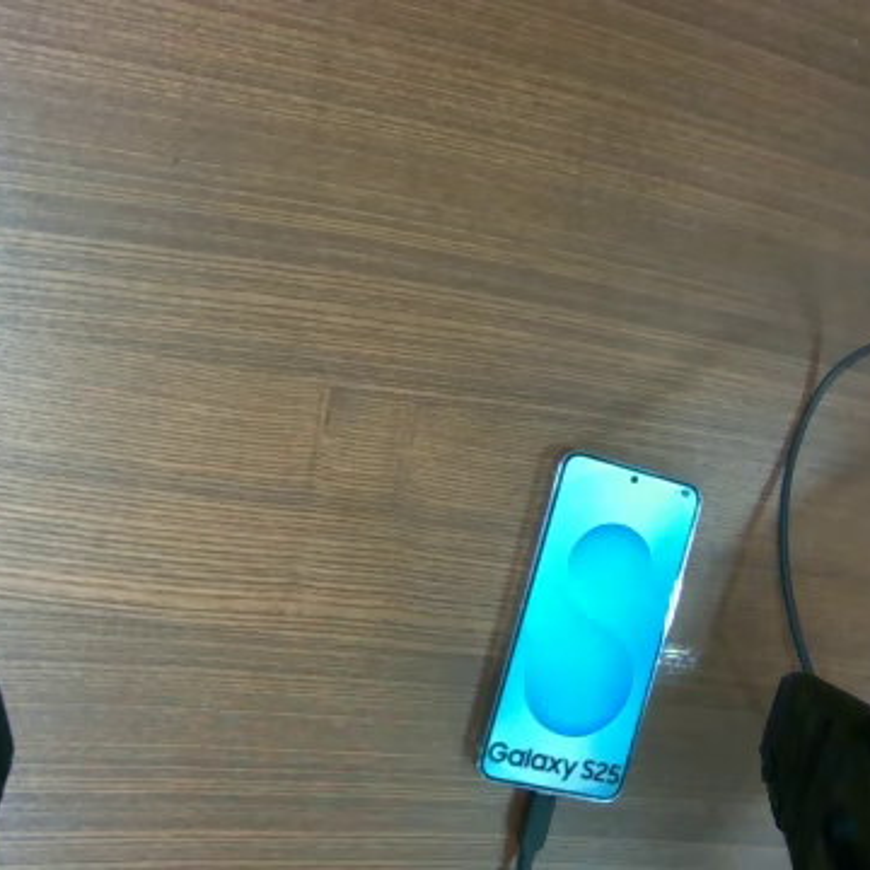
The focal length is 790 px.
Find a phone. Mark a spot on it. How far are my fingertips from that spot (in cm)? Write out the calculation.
Where the fingertips would meet: at (387, 714), depth ≈ 9.5 cm
Phone: at (617, 535), depth ≈ 34.1 cm
Forward = object depth - fingertip depth = 34.1 - 9.5 = 24.6 cm
Right of the fingertips ≈ 9.7 cm
Down from the fingertips ≈ 0.9 cm
Distance = sqrt(forward^2 + right^2 + down^2) = sqrt(24.6^2 + 9.7^2 + 0.9^2) = 26.5 cm
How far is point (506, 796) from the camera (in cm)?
34.4
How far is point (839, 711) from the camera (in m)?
0.082
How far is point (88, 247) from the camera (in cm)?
29.5
